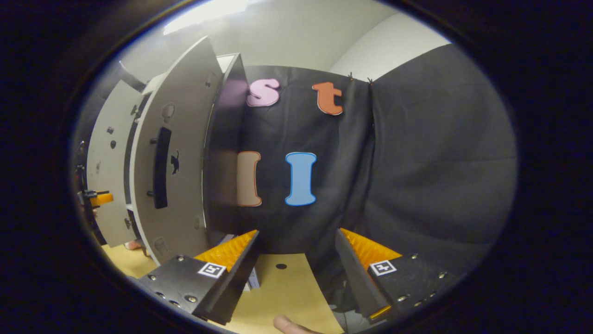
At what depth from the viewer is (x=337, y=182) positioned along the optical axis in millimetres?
812

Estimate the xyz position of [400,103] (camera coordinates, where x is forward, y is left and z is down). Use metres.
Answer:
(0.610, -0.589, -0.436)

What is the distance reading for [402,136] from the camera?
2.030ft

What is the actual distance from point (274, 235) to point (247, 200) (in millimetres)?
285

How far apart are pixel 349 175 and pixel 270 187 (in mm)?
446

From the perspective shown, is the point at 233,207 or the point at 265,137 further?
the point at 265,137

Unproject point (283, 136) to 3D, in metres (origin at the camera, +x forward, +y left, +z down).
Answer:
(0.769, 0.072, -0.205)

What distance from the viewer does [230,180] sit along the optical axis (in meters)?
0.619

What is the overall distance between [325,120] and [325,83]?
0.315 metres

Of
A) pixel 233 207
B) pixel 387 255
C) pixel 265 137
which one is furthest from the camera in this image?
pixel 265 137

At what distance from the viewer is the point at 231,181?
0.635m

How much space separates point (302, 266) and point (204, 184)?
66.3 cm

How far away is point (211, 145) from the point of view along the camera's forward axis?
402 mm

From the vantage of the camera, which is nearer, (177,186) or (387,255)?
(387,255)

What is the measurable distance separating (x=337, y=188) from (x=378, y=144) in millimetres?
405

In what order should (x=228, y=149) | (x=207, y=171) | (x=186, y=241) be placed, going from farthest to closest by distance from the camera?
1. (x=228, y=149)
2. (x=207, y=171)
3. (x=186, y=241)

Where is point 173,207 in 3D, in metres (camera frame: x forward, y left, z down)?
(0.231, 0.274, 0.091)

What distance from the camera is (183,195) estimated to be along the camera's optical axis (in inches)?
10.90

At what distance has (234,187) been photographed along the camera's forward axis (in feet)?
2.230

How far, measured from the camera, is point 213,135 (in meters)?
0.403

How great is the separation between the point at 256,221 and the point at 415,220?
0.812 meters

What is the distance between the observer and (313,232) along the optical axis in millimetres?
800
